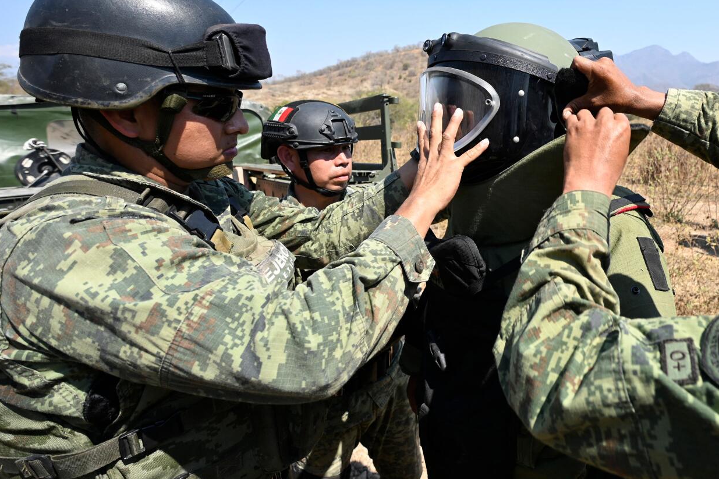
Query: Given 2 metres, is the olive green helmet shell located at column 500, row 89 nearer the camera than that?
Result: yes
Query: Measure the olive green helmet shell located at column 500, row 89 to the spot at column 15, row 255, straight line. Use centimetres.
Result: The distance is about 68.5 centimetres.
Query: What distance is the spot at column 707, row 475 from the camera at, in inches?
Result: Close to 23.3 inches.
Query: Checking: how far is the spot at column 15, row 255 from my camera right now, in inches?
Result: That's 32.2 inches.
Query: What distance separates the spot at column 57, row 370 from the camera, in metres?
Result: It's about 0.836 metres away.
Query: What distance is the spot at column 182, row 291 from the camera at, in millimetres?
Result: 800 millimetres.
